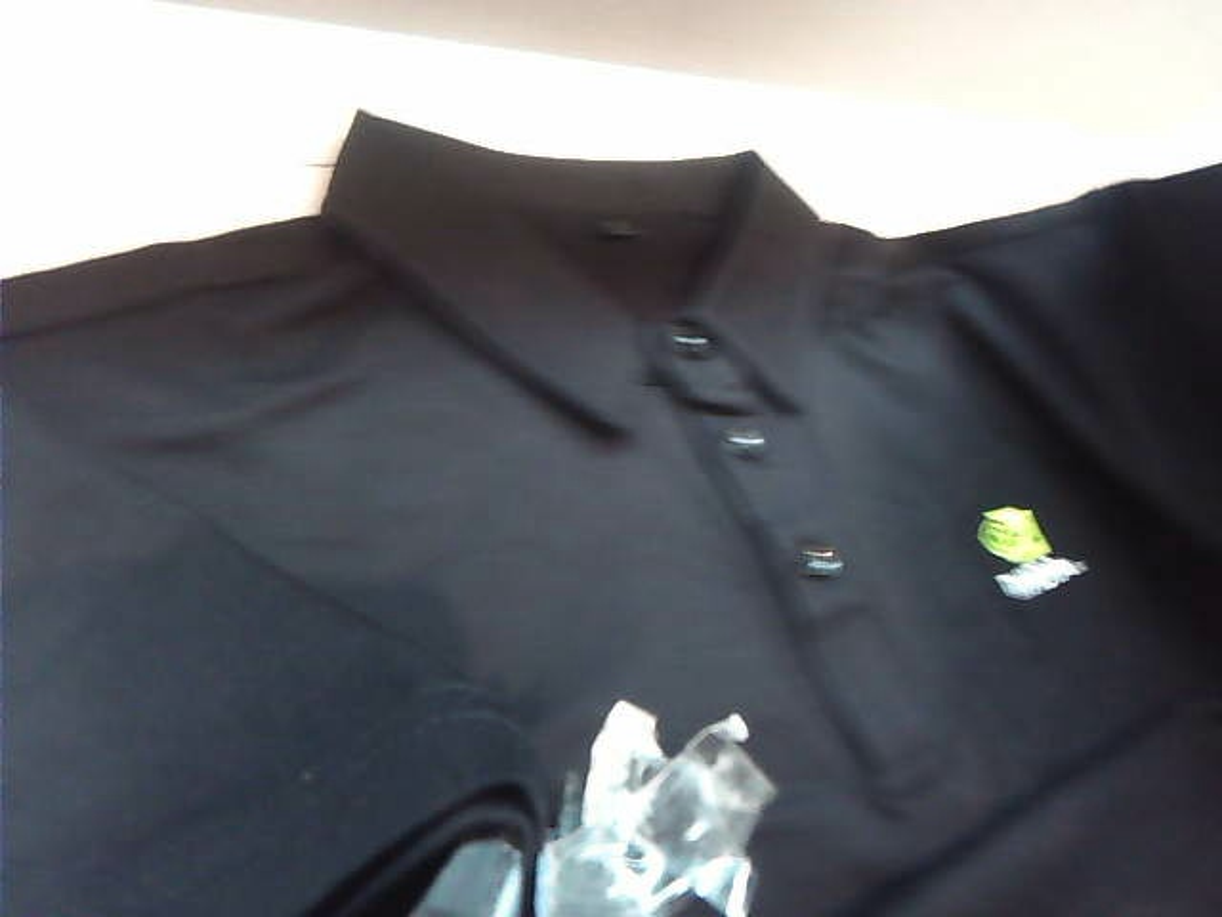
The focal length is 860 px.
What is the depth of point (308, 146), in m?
0.28
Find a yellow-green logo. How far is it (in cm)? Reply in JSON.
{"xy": [1012, 535], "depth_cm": 31.9}
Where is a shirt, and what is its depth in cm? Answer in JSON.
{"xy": [468, 457], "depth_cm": 22.9}
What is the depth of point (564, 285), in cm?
27.2
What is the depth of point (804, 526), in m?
0.27
